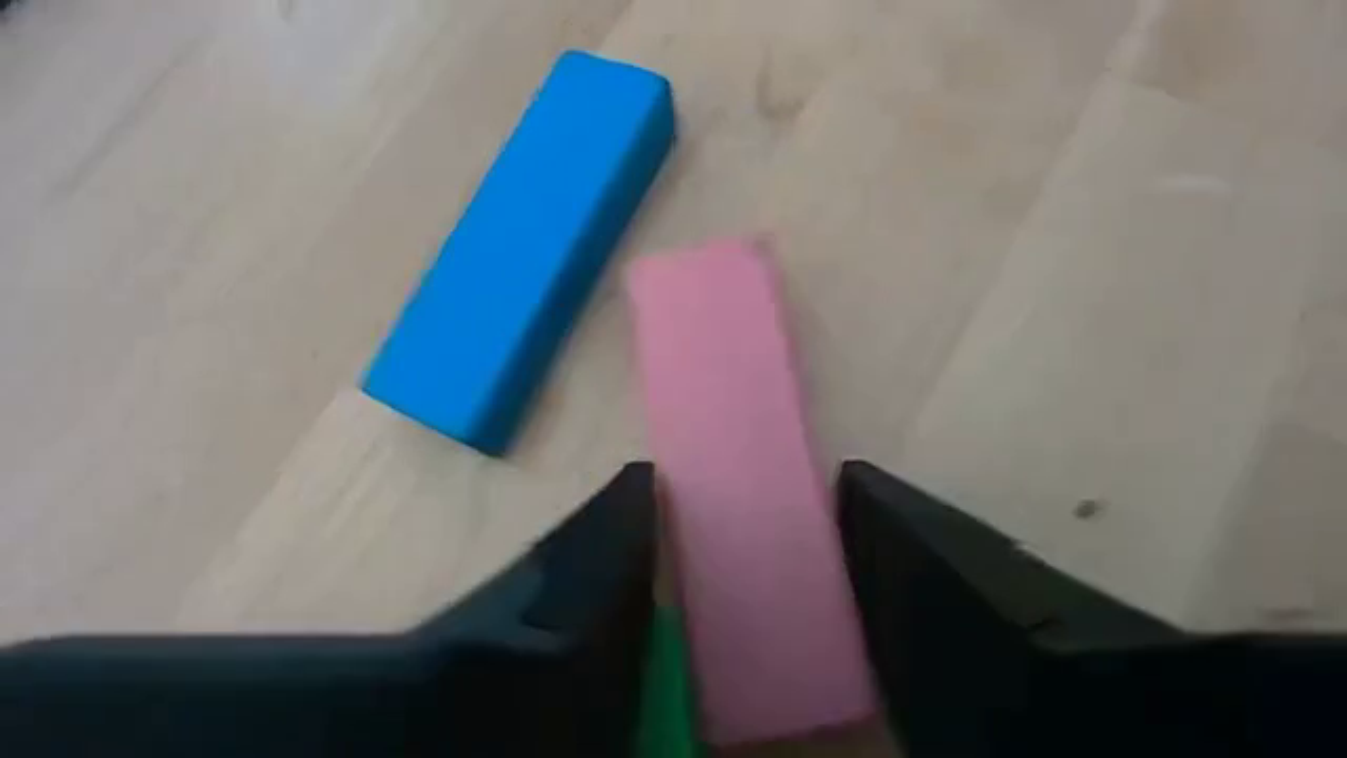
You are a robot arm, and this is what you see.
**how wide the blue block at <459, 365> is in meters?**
0.022 metres

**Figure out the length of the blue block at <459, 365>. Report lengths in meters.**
0.063 metres

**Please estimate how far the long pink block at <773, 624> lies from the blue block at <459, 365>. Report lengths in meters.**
0.055 metres

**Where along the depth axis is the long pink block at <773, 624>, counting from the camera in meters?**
0.085 metres

